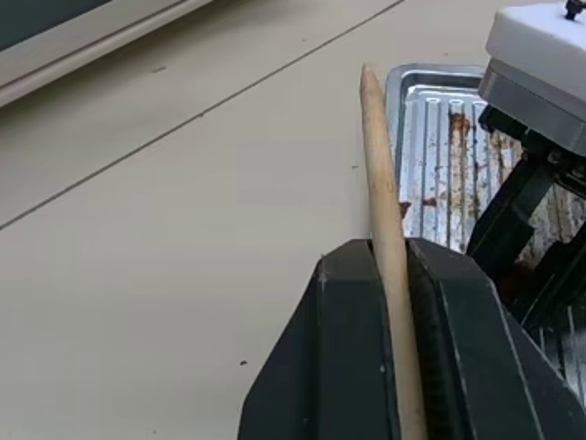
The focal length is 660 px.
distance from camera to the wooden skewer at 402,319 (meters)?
0.081
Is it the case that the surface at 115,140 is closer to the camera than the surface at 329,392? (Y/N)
N
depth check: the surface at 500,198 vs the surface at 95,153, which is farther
surface at 95,153
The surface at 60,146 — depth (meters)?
0.349
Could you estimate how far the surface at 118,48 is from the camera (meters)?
0.402
